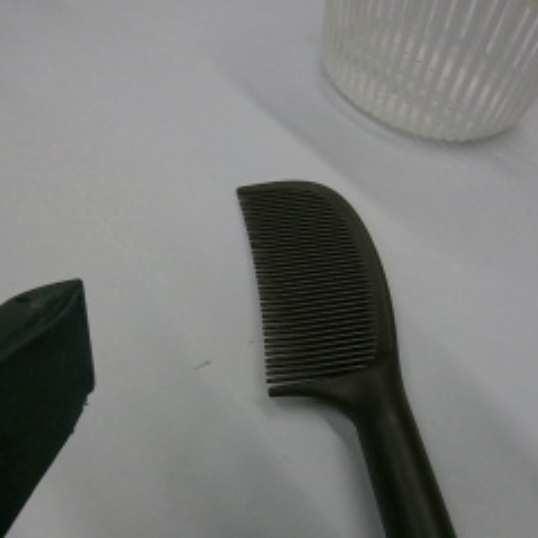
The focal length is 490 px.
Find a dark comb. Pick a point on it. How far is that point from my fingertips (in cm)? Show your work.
Where the fingertips would meet: at (320, 296), depth ≈ 11.2 cm
Dark comb: at (323, 294), depth ≈ 18.5 cm
Ahead = object depth - fingertip depth = 18.5 - 11.2 = 7.3 cm
Right of the fingertips ≈ 0.7 cm
Down from the fingertips ≈ 0.3 cm
Straight-line distance = √(ahead² + right² + down²) = √(7.3² + 0.7² + 0.3²) = 7.3 cm
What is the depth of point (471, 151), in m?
0.262
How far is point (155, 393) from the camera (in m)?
0.163
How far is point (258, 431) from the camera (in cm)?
15.9
